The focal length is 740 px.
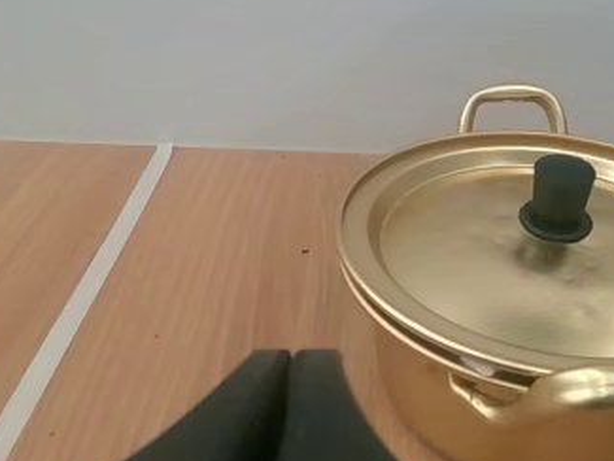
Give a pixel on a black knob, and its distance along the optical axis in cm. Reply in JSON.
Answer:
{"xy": [556, 195], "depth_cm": 26.4}

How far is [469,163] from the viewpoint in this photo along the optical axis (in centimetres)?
33.3

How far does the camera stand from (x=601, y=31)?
0.429 m

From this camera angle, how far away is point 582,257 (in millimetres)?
266

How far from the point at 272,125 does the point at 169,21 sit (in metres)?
0.092

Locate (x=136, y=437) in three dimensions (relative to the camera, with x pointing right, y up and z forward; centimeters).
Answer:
(-6.6, -8.1, 29.7)

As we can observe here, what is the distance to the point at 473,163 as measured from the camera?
1.092ft

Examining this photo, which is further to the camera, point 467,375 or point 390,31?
point 390,31

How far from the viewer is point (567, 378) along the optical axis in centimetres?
19.8

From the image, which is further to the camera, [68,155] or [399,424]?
[68,155]

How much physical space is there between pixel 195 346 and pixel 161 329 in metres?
0.021

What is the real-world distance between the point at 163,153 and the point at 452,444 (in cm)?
30.3

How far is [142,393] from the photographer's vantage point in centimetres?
31.6

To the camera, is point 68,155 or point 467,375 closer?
point 467,375

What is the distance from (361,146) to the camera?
492 mm

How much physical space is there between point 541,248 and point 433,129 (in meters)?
0.220

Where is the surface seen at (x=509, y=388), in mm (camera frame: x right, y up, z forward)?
(61, -47, 217)

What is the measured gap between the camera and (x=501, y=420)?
0.224 m
